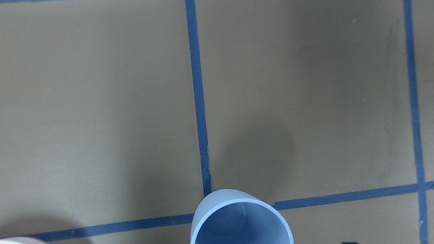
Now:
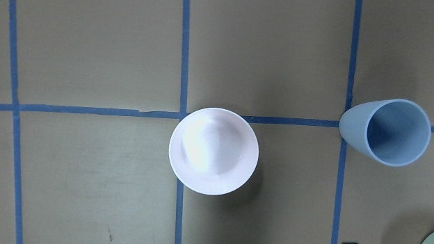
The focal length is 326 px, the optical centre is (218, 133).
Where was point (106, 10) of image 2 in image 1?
out of view
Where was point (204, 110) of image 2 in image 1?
out of view
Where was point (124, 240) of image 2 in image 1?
out of view
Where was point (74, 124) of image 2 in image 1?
out of view
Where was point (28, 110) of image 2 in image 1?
out of view
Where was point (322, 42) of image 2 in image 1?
[150, 109]
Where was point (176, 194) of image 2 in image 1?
out of view
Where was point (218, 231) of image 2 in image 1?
out of view
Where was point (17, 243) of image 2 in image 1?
out of view
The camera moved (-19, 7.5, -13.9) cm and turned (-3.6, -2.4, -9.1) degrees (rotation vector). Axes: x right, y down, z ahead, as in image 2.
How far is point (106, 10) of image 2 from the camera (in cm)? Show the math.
In image 1: out of view, so can't triangulate
Estimated depth ≈ 43.9 cm
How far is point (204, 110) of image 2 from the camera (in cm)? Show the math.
In image 1: out of view, so can't triangulate
Estimated depth ≈ 42.7 cm
